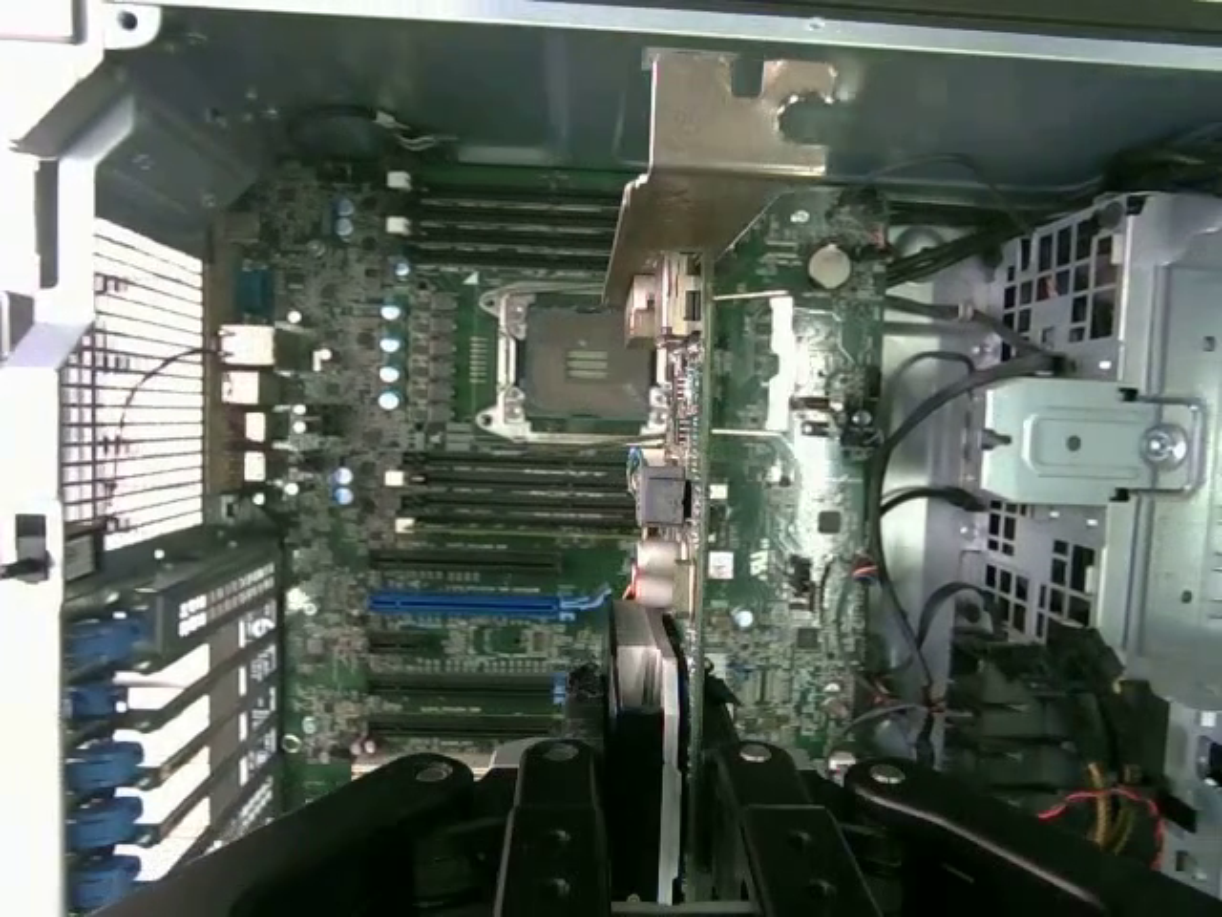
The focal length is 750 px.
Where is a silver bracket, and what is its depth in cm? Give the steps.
Pixel: (1066, 440)
Edge pixels: (1090, 506), (1095, 380)
Span in the image = √((1095 − 1090)² + (506 − 380)²) = 126 px
Real span ≈ 4.9 cm
Depth = focal length × real span / span in the image = 750 × 4.9 / 126 = 29.2 cm
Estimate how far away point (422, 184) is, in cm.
34.4
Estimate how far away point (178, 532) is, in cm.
29.9
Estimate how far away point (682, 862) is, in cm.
11.8
